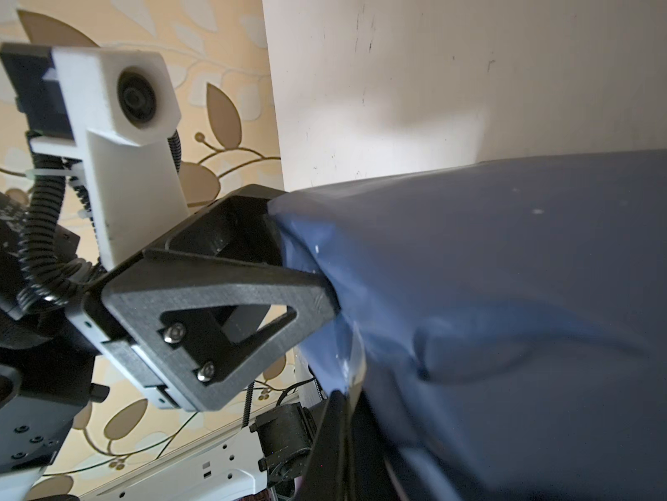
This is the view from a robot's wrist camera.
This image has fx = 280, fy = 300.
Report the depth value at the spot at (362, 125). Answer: The camera is 27.1 cm from the spot at (362, 125).
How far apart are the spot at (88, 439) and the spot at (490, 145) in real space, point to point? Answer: Best guess: 86.9 cm.
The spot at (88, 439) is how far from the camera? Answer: The camera is 61.4 cm from the spot at (88, 439).
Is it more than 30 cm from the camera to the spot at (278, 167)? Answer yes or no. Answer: yes
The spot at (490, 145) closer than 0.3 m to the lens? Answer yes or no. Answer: yes
